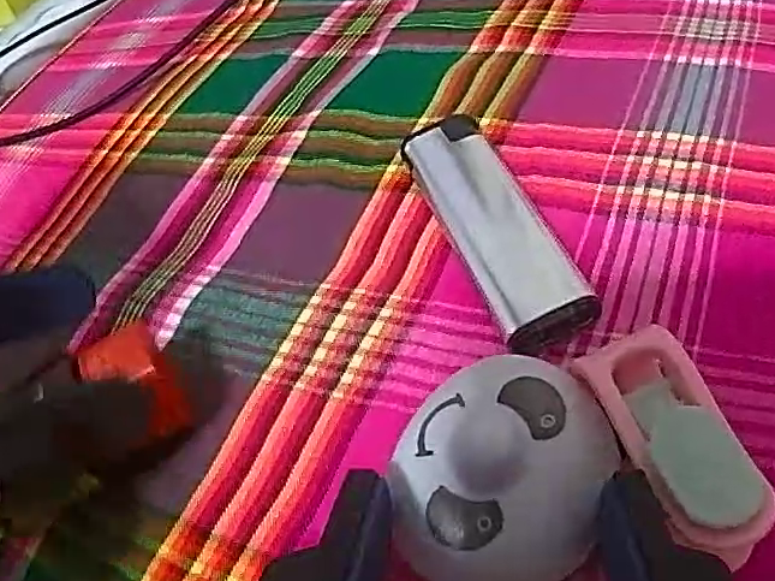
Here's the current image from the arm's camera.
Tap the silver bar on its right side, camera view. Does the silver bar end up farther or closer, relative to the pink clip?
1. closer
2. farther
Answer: 2.
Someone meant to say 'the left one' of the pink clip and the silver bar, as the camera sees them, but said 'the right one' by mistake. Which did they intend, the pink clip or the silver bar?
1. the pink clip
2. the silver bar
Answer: 2.
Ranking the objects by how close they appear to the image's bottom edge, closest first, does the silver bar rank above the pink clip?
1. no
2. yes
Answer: 1.
